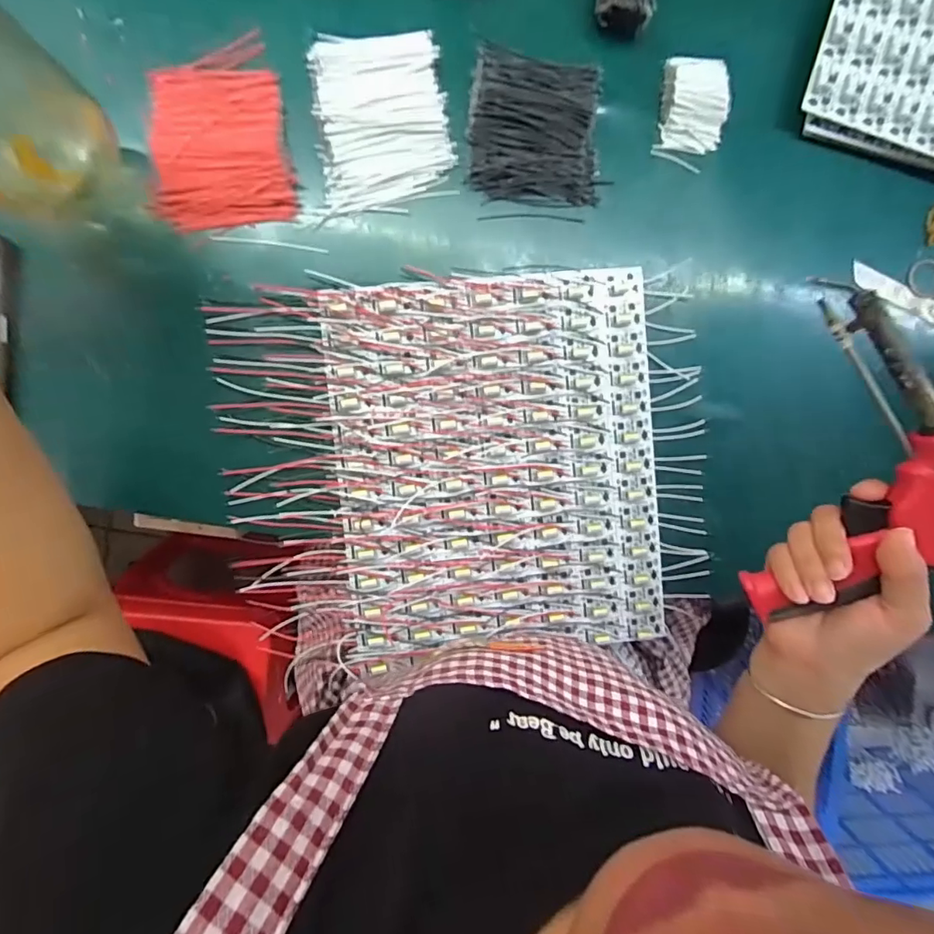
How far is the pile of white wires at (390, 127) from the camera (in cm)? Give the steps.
Edges: (380, 36), (380, 211)
True size ≈ 12.5 cm
Size in pixels = 211 - 36 = 175 px
Focal length ≈ 520 px
Distance from the camera = focal length * true size / size in pixels = 520 * 12.5 / 175 = 37.1 cm
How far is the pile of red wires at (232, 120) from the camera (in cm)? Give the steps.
Edges: (248, 32), (273, 222)
True size ≈ 13.4 cm
Size in pixels = sqrt((273 - 248)^2 + (222 - 32)^2) = 192 px
Distance from the camera = focal length * true size / size in pixels = 520 * 13.4 / 192 = 36.3 cm
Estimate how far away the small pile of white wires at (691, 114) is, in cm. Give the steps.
Edges: (703, 57), (687, 170)
True size ≈ 8.6 cm
Size in pixels = sqrt((703 - 687)^2 + (170 - 57)^2) = 114 px
Distance from the camera = focal length * true size / size in pixels = 520 * 8.6 / 114 = 39.2 cm
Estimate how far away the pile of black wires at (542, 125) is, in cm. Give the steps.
Edges: (533, 57), (533, 204)
True size ≈ 10.7 cm
Size in pixels = 204 - 57 = 147 px
Distance from the camera = focal length * true size / size in pixels = 520 * 10.7 / 147 = 37.9 cm
